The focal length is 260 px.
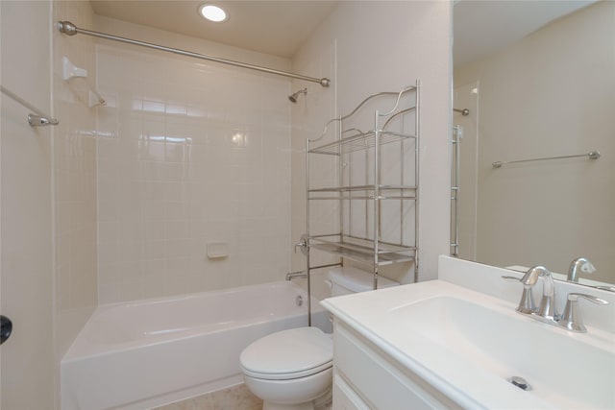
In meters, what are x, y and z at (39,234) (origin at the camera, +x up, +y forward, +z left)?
(-0.12, 1.07, 1.09)

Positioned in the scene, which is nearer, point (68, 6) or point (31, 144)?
point (31, 144)

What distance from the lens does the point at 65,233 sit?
1.34 m

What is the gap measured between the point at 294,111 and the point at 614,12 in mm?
2021

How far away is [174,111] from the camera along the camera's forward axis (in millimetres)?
2078

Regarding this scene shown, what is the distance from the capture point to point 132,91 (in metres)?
1.96

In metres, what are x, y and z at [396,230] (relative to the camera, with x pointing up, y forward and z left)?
(-0.13, 1.32, -0.45)

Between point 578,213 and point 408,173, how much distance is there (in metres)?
0.60

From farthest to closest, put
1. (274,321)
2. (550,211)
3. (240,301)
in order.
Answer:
(240,301) > (274,321) > (550,211)

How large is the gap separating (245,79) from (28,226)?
185 cm

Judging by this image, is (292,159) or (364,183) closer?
(364,183)

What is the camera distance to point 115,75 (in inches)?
75.6

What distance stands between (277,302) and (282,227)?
69cm

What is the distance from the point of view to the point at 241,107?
2307mm

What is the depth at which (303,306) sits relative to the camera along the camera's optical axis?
2076 mm

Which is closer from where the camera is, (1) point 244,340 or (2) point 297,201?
(1) point 244,340

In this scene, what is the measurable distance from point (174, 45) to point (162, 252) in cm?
165

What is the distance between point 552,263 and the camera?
0.79 meters

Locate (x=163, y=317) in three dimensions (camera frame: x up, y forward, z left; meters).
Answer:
(-0.86, 2.01, 1.10)

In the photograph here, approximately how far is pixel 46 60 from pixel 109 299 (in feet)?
5.13

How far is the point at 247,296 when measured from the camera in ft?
7.45

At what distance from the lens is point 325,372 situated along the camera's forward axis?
1.19 metres

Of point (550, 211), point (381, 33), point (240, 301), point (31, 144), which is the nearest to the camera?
point (550, 211)
